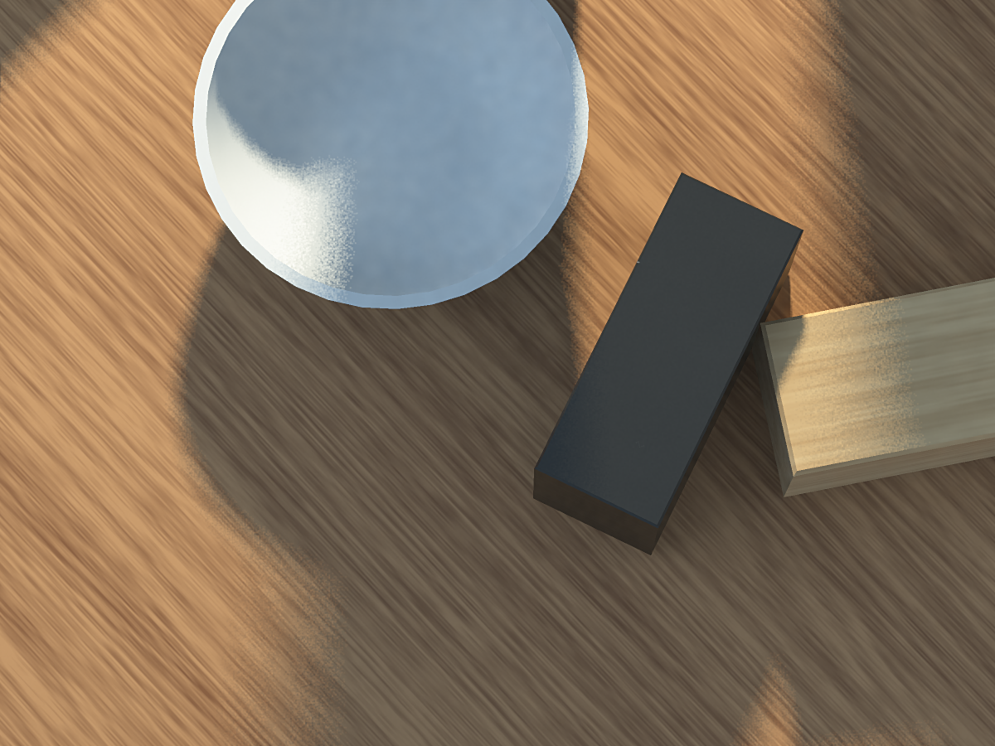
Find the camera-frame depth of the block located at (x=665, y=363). 29.4 inches.
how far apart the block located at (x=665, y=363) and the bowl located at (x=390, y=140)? 3.7 inches.
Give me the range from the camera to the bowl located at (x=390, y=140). 31.3 inches.
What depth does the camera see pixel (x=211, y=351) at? 31.0 inches.
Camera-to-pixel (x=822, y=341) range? 29.8 inches.
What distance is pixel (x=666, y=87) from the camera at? 31.5 inches.
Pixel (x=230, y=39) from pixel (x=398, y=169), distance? 2.0 inches.
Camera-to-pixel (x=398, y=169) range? 31.2 inches.
